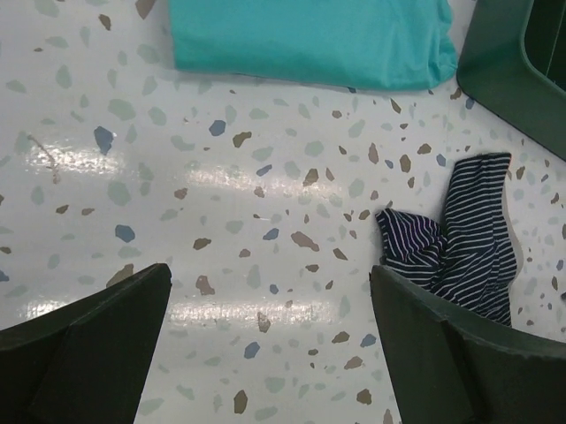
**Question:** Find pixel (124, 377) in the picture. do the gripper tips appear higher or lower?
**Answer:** higher

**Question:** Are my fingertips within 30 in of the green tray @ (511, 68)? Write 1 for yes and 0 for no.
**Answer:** 1

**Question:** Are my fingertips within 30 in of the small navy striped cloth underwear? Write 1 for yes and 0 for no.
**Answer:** 1

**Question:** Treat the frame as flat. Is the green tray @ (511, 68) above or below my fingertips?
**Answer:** above

